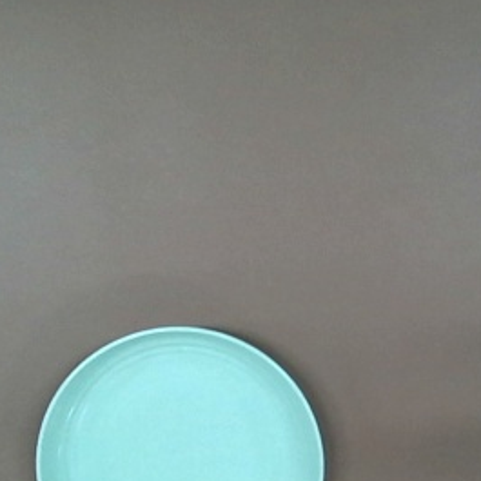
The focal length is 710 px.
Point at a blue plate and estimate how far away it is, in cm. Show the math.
Pixel: (178, 451)
Endpoints: (37, 464), (323, 464)
Apparent size = 323 - 37 = 286 px
True size ≈ 19.8 cm
Distance from the camera = focal length * true size / apparent size = 710 * 19.8 / 286 = 49.2 cm
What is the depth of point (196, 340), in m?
0.48
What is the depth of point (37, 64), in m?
0.47
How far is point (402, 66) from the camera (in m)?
0.47
